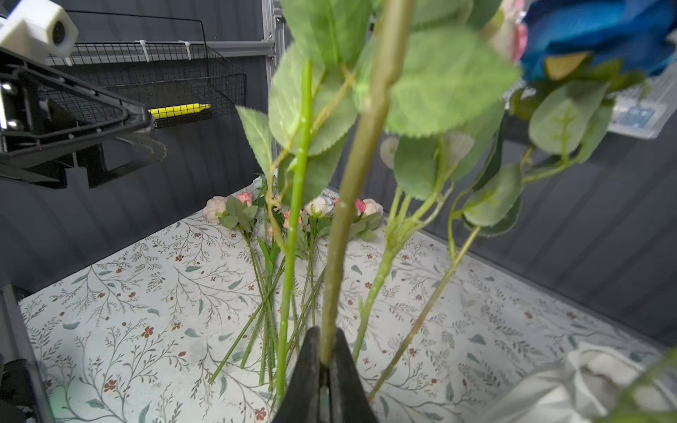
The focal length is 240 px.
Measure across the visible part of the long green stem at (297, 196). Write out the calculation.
True span ≈ 18.8 cm
Endpoints: (278, 400), (310, 60)
Span in pixels = √((310 - 278)² + (400 - 60)²) = 342 px
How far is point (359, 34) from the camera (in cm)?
8.9
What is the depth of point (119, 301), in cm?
46.3
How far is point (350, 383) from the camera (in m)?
0.065
